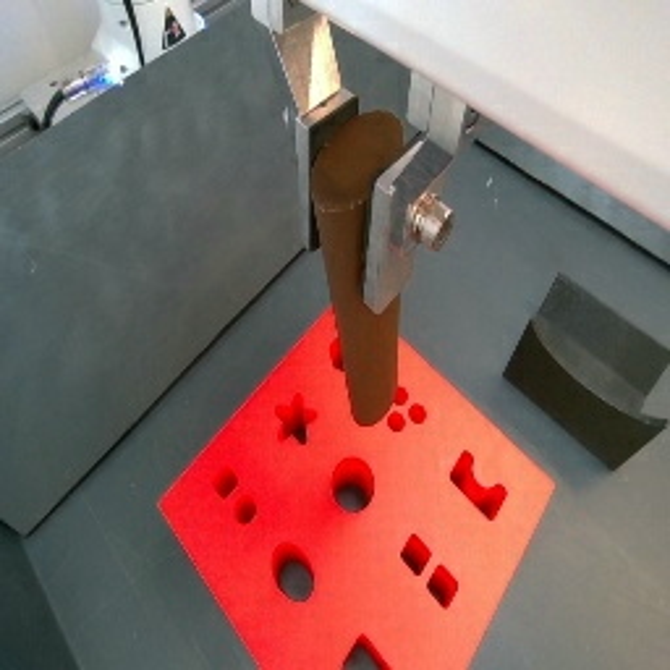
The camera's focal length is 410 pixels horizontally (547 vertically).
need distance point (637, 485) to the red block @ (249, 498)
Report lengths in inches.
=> 13.9 in
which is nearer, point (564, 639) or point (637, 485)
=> point (564, 639)
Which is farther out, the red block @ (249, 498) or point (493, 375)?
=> point (493, 375)
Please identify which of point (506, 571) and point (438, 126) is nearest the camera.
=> point (438, 126)
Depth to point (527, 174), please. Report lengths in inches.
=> 21.8 in
